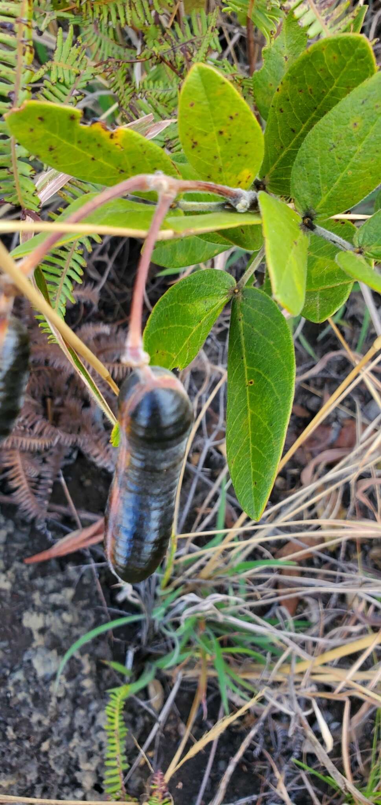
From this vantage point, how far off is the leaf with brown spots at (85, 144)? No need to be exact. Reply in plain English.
It's about 7 inches away.
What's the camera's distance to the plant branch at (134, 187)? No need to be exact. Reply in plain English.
Its depth is about 6 inches.
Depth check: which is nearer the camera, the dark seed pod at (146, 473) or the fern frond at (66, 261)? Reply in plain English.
The dark seed pod.
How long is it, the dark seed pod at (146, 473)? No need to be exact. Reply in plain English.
It's about 2 inches long.
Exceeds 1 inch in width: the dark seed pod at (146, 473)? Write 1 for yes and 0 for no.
0
